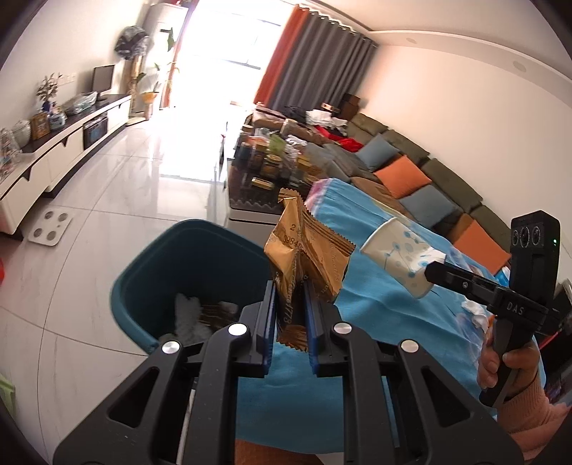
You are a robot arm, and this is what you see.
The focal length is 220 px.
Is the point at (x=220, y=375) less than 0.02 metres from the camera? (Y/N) N.
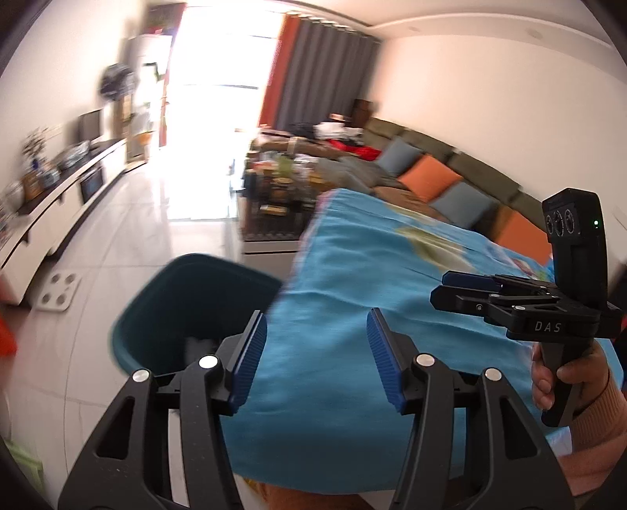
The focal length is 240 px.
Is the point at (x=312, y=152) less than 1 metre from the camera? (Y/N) N.
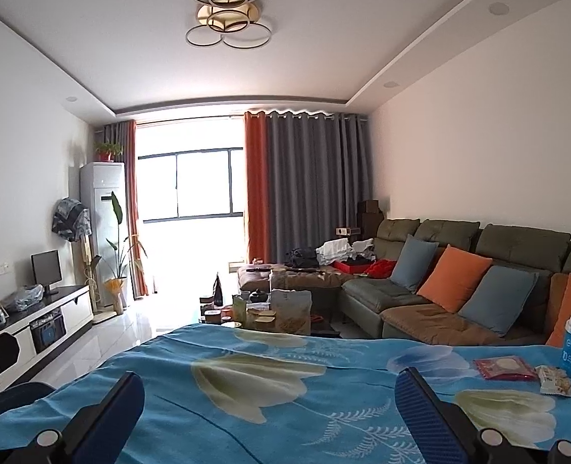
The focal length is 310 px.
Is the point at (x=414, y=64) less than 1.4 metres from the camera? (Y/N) N.
